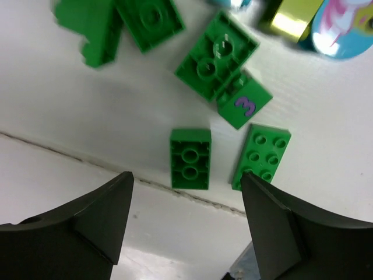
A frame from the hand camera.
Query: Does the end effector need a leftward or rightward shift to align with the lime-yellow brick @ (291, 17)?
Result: right
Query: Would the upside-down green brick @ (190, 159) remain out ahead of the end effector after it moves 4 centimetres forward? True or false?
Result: false
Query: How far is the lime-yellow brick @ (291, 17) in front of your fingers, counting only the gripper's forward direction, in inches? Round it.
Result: approx. 2 inches
